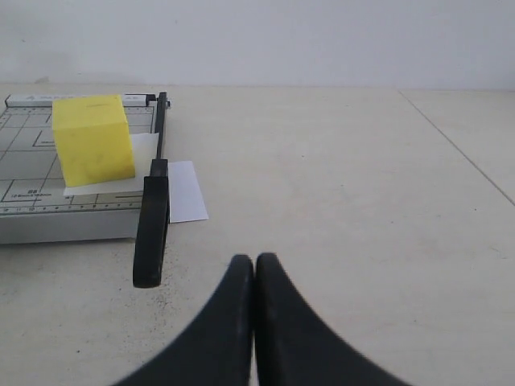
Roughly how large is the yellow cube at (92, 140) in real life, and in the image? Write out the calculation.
Actual size ~ 8.2 cm
Edge pixels: (86, 97), (99, 182)
Apparent size = sqrt((99 - 86)**2 + (182 - 97)**2) = 86 px
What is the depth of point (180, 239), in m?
0.372
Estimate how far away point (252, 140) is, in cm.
53.0
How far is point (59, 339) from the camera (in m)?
0.284
